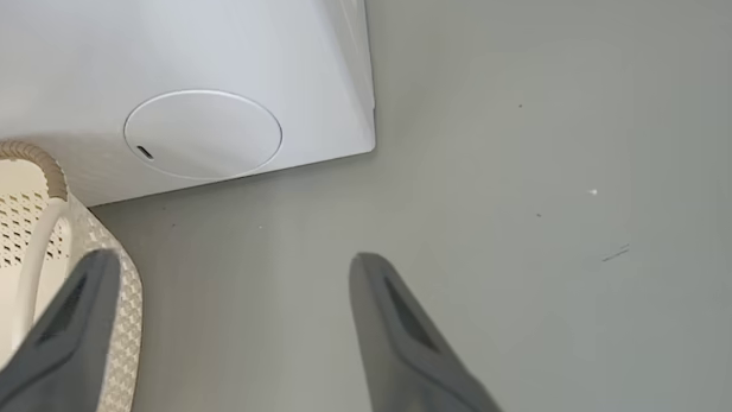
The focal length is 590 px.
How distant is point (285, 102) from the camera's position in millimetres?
350

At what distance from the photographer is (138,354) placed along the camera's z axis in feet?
1.307

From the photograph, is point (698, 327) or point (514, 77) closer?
point (698, 327)

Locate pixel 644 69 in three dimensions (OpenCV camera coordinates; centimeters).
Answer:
(17.6, -8.9, 41.7)

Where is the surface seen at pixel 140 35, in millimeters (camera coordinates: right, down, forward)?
(-114, -90, 281)

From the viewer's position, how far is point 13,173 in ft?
1.155

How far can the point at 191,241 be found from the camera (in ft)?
1.423

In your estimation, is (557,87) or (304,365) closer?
(304,365)

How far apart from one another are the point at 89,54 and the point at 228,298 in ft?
0.650

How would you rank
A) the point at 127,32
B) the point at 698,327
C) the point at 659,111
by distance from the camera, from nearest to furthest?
1. the point at 127,32
2. the point at 698,327
3. the point at 659,111

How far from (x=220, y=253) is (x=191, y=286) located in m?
0.032

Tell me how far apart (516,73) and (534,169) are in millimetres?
77

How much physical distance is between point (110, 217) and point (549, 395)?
1.107 ft

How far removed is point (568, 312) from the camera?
0.363 meters

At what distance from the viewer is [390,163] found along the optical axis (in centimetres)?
42.5

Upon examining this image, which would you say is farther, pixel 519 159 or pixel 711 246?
pixel 519 159

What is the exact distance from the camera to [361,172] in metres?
0.427

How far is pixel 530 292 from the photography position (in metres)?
0.371

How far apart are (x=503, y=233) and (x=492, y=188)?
0.032 m

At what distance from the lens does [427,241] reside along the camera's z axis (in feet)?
1.302

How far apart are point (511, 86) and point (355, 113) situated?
0.125 metres

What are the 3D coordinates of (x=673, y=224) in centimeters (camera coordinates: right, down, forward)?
(16.8, 0.9, 37.3)

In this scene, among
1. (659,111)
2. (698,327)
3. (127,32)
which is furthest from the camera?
(659,111)
